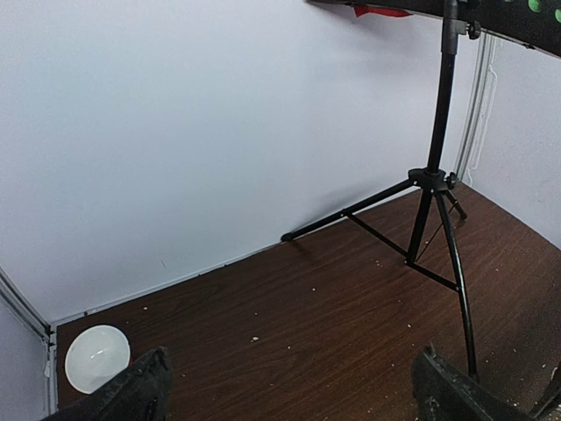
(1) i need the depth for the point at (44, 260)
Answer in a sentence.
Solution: The depth of the point at (44, 260) is 38.6 cm.
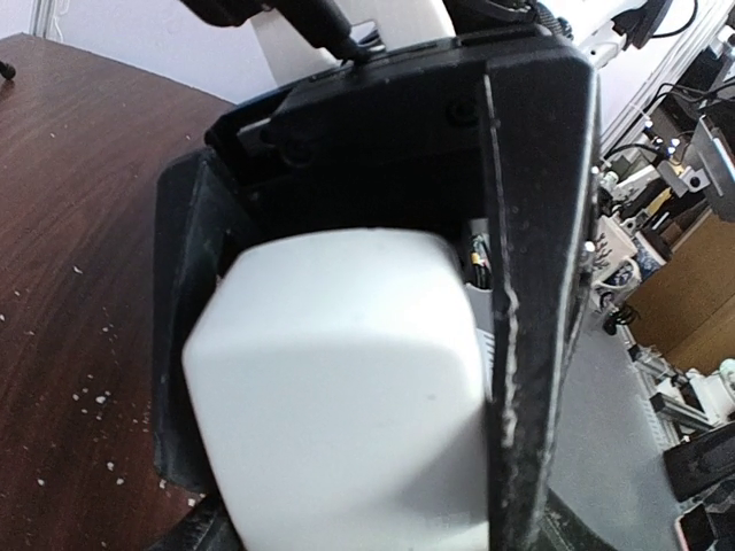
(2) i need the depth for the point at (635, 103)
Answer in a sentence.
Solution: The depth of the point at (635, 103) is 50.8 cm.
